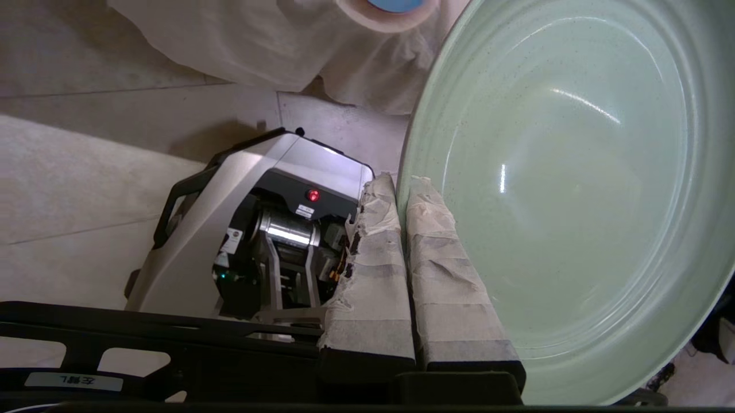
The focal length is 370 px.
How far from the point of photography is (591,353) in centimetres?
17.3

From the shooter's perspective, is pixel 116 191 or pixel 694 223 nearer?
pixel 694 223

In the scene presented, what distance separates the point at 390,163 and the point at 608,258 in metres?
1.072

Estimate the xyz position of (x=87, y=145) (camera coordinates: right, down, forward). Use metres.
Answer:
(-0.649, -0.152, 0.842)

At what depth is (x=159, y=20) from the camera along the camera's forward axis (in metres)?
0.565

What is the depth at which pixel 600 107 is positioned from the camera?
15.8cm

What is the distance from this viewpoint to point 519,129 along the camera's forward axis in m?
0.151

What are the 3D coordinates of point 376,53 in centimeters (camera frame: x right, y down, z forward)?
(1.2, -26.9, 62.6)

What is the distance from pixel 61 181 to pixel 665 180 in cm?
107.8

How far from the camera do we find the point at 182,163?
95.8cm

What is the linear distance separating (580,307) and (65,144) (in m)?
1.037

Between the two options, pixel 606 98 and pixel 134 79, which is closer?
pixel 606 98

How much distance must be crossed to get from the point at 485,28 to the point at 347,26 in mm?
504

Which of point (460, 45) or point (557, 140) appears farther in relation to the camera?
point (557, 140)

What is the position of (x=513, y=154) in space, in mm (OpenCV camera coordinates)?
(59, -24, 153)

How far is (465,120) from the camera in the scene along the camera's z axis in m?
0.142

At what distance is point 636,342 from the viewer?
0.175 meters

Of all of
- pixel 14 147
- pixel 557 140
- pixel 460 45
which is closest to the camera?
pixel 460 45

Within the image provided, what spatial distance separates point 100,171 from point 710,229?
1063 millimetres

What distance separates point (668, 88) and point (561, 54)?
6.0cm

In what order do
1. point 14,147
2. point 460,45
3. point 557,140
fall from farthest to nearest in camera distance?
point 14,147, point 557,140, point 460,45

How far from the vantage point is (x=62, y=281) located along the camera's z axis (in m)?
0.892

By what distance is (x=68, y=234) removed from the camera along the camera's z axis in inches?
34.31
